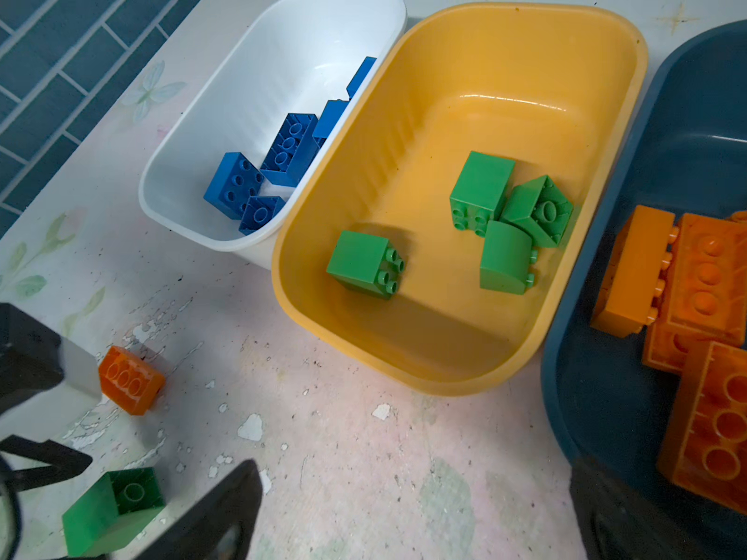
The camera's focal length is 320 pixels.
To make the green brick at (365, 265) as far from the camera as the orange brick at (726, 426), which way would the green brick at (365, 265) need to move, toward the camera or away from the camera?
toward the camera
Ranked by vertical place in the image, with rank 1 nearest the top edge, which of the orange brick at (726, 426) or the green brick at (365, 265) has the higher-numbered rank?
the orange brick
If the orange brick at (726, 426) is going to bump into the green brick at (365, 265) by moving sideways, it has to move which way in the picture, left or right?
left
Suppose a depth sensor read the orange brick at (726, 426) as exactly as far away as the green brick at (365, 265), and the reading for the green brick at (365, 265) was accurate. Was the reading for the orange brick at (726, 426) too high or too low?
too high
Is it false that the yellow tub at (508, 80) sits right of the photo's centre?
no
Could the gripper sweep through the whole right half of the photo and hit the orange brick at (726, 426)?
yes
